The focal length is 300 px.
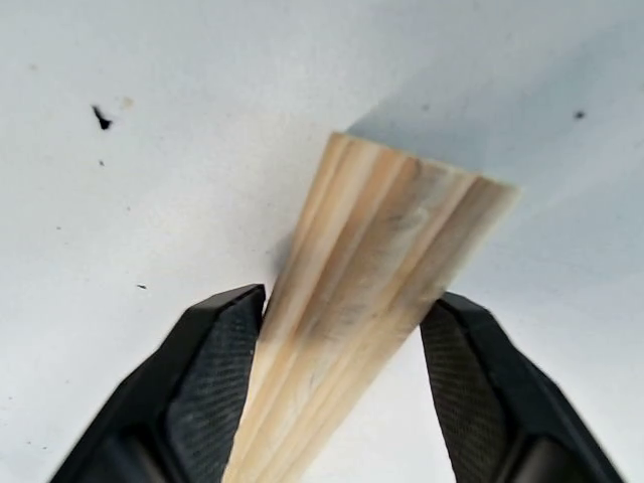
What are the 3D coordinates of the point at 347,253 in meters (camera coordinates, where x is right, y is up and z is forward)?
(0.004, 0.003, 0.076)

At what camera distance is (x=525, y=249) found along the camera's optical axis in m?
0.089

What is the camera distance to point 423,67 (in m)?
0.074

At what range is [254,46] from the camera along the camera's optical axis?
0.077 metres

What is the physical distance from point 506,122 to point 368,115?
0.112 feet

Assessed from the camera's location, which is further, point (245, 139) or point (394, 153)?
point (245, 139)

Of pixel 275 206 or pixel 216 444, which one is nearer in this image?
pixel 216 444

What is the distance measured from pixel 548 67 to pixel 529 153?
0.062 ft

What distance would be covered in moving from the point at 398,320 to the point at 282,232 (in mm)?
46

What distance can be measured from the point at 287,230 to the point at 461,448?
0.074 meters

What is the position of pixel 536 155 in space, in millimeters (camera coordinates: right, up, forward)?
(52, 29, 79)

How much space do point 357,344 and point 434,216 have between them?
4.2 centimetres

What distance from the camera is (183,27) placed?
7.7cm

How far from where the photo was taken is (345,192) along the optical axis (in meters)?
0.070

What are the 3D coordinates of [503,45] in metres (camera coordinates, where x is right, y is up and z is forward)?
(0.039, 0.050, 0.070)

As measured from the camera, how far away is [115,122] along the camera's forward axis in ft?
0.295

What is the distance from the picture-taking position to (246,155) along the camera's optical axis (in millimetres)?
89

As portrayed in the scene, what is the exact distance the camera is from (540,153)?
0.078m

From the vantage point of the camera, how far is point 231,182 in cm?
9.3

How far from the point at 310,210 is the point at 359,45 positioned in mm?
41
